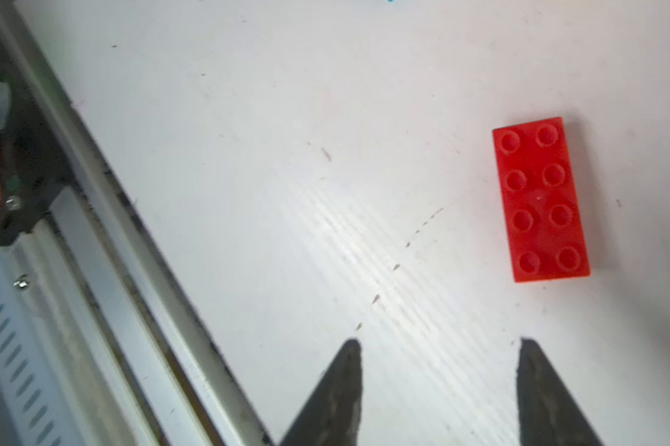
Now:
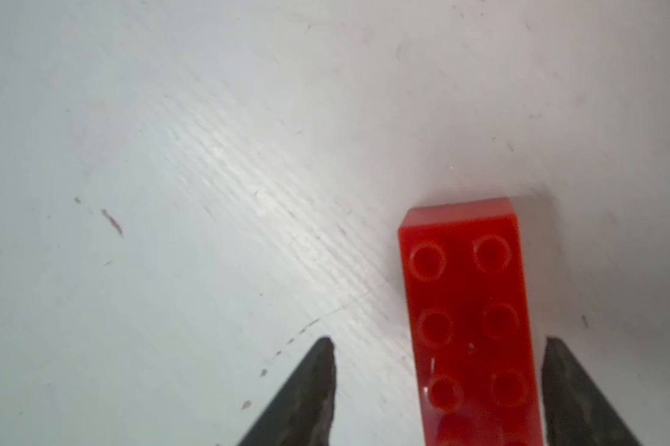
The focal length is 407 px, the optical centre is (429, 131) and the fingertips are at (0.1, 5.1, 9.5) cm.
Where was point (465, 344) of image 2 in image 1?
[533, 189]
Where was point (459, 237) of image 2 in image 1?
[527, 129]
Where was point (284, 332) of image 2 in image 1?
[422, 217]
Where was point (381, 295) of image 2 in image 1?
[480, 192]
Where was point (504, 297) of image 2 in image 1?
[555, 160]
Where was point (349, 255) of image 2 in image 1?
[461, 167]
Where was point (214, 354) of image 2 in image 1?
[379, 233]
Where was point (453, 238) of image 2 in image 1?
[523, 130]
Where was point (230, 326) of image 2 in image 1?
[389, 215]
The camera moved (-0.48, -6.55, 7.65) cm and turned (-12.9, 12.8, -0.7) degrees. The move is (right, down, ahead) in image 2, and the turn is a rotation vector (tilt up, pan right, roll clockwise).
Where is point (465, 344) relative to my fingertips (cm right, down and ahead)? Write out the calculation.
Match in image 1: (533, 189)
Lens distortion: small
Corrected for the turn = (533, 189) rotated by (12.9, -12.8, 0.7) degrees = (439, 97)
Disparity in y = 97 - 344 = -247 px
Pixels from centre = 97 - 131 = -34 px
Depth = (focal length * move down - pixels from centre * move ahead) / disparity = (407 * (-6.55) - (-34) * 7.65) / (-247) = (-2665.85 - (-260.1)) / (-247) = -2405.75 / (-247) = 9.7 cm
Right of the camera ~ 0.9 cm
Down from the camera ~ 4.8 cm
From the fingertips = (right, down, depth) - fingertips = (0.9, 4.8, 9.7) - (0.1, 5.1, 9.5) = (0.8, -0.3, 0.2) cm
Between the fingers? yes
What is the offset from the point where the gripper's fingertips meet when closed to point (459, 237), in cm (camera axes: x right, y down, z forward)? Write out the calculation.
Match in image 1: (527, 129)
Lens distortion: small
Corrected for the turn = (527, 129) rotated by (12.9, -12.8, 0.7) degrees = (436, 37)
Disparity in y = 37 - 237 = -200 px
Pixels from centre = 37 - 131 = -94 px
Depth = (focal length * move down - pixels from centre * move ahead) / disparity = (407 * (-6.55) - (-94) * 7.65) / (-200) = (-2665.85 - (-719.1)) / (-200) = -1946.75 / (-200) = 9.7 cm
Right of the camera = (x - centre x) * depth / focal length = (459 - 429) * 9.7 / 407 = 0.7 cm
Down from the camera = (y - centre y) * depth / focal length = (237 - 131) * 9.7 / 407 = 2.5 cm
From the fingertips = (right, down, depth) - fingertips = (0.7, 2.5, 9.7) - (0.1, 5.1, 9.5) = (0.6, -2.6, 0.2) cm
Between the fingers? no
